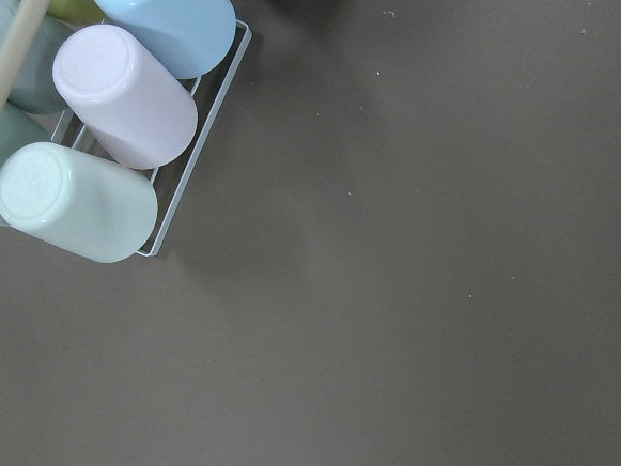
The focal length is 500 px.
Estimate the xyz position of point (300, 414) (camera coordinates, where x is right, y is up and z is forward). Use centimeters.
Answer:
(-0.8, -15.9, 43.6)

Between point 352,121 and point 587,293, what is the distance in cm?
24.9

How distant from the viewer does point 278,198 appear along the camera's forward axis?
17.41 inches

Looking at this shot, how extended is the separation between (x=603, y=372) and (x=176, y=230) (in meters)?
0.388

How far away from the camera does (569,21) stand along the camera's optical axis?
16.65 inches

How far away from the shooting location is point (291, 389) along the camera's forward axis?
1.435 ft

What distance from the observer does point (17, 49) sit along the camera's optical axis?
0.297 m

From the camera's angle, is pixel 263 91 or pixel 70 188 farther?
pixel 263 91

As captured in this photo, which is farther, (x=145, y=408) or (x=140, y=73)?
(x=145, y=408)

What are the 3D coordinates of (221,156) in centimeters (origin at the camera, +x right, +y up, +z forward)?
(-7.9, 6.9, 44.8)

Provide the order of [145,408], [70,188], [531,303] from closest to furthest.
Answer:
[70,188], [531,303], [145,408]

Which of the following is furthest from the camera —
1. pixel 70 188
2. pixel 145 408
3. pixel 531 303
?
pixel 145 408

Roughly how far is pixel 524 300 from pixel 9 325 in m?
0.463

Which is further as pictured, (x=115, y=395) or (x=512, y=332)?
(x=115, y=395)

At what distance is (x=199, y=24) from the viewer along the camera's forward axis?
33.5 centimetres

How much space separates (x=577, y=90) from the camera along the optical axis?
0.421 metres

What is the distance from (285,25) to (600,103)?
28.0cm

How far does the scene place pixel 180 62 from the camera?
352 millimetres

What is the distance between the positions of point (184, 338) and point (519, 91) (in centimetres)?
36.5

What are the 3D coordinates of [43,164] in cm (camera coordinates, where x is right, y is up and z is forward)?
(-16.0, 4.1, 30.0)

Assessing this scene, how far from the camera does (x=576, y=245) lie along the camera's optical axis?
41.8cm

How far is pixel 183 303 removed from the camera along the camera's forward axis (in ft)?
1.469

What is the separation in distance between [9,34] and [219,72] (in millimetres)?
182
